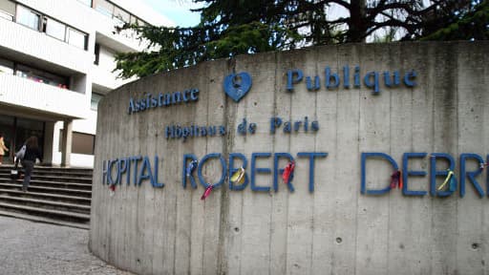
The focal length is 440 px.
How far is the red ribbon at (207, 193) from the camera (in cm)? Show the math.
Opposite edges: (211, 185), (202, 200)
True size ~ 21.1 cm
Size in the image = sqrt((211 - 202)**2 + (200 - 185)**2) = 17 px
Distance = focal length * true size / size in the image = 440 * 21.1 / 17 = 546.1 cm
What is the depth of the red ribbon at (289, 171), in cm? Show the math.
Opposite edges: (290, 161), (286, 184)
True size ~ 24.5 cm
Size in the image = sqrt((290 - 286)**2 + (184 - 161)**2) = 23 px
Distance = focal length * true size / size in the image = 440 * 24.5 / 23 = 468.7 cm
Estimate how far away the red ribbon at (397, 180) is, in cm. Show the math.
Opposite edges: (399, 170), (399, 188)
True size ~ 18.0 cm
Size in the image = 188 - 170 = 18 px
Distance = focal length * true size / size in the image = 440 * 18.0 / 18 = 440.0 cm
